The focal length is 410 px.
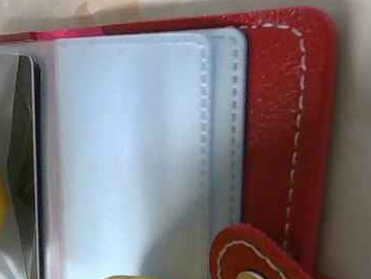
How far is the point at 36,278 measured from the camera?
128 mm

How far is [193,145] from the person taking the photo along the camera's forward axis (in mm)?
79

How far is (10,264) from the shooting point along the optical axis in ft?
0.452

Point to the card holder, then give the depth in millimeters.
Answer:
(284, 108), 68 millimeters

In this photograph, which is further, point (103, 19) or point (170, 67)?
point (103, 19)

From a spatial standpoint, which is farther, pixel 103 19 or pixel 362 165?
pixel 103 19

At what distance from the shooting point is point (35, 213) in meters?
0.123

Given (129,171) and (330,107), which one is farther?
(129,171)

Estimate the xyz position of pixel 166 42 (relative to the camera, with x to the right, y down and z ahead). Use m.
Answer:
(-0.004, -0.019, 0.080)

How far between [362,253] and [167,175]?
3.7cm

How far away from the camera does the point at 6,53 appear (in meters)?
0.124

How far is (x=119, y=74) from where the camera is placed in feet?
0.296

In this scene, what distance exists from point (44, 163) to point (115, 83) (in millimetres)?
43

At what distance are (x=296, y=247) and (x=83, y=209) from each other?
0.059m

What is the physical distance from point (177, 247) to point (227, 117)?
0.030m

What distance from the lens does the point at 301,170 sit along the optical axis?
6.7 cm

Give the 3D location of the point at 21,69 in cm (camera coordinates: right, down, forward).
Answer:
(-4.9, -2.1, 11.8)

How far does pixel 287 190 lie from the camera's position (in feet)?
0.228
